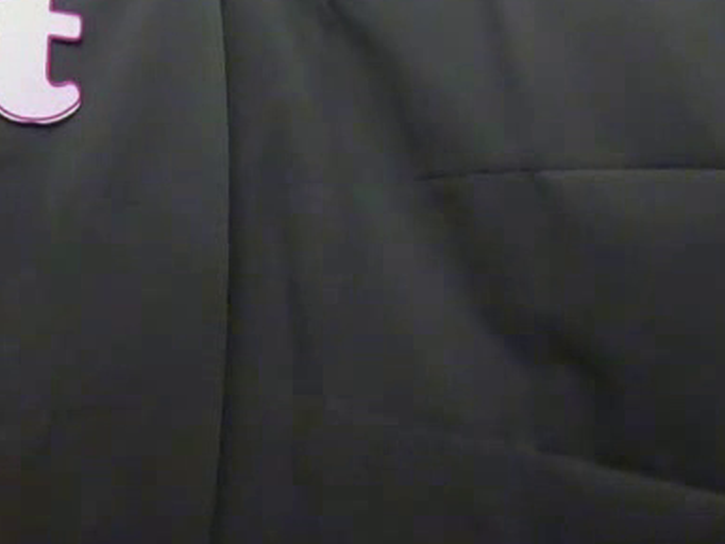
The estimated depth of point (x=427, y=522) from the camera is 33.6 centimeters.
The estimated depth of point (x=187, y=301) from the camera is 40.6 centimeters.
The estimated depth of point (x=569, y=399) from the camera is 30.1 centimeters.
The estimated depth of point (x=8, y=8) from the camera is 31.3 centimeters.
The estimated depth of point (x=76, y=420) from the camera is 35.0 centimeters.
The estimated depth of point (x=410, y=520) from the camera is 34.2 centimeters.
